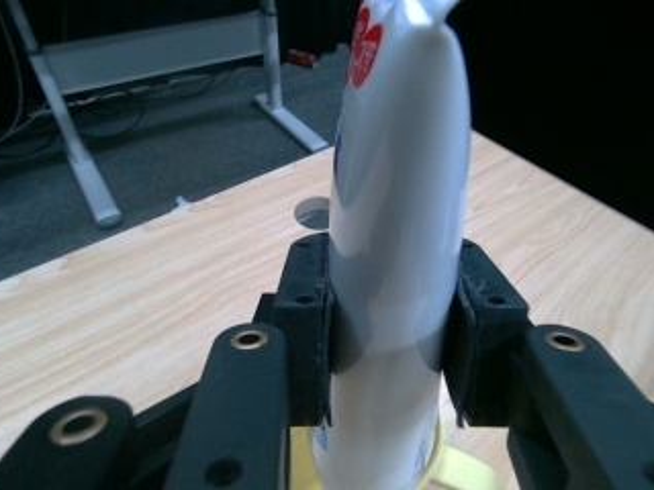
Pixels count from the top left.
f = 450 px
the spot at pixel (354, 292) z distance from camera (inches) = 3.1
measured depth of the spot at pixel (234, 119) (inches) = 70.7
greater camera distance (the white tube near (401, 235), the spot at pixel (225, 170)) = spot at pixel (225, 170)
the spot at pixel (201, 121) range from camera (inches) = 70.0
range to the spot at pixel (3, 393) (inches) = 11.9
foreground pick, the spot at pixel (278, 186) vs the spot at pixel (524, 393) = spot at pixel (524, 393)
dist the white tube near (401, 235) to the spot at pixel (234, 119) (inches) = 72.4
